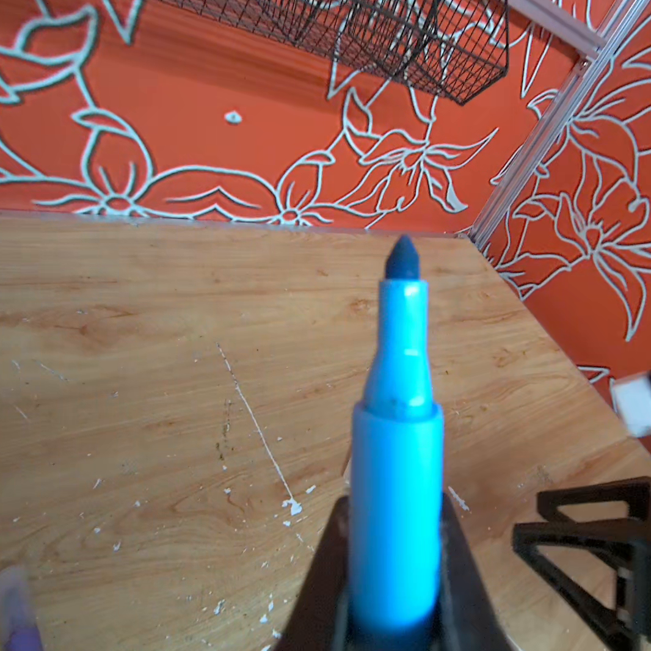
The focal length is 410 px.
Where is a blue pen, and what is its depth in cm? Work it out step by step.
Pixel: (395, 501)
Edges: (352, 446), (442, 449)
Apparent span = √((442 − 352)² + (449 − 446)²) = 90 px
Actual span ≈ 1.4 cm
Depth = focal length × actual span ÷ apparent span = 410 × 1.4 ÷ 90 = 6.4 cm
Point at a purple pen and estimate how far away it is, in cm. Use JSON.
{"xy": [8, 585], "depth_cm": 24.9}
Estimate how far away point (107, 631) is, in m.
0.256
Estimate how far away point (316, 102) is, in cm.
55.7
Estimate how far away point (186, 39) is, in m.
0.439
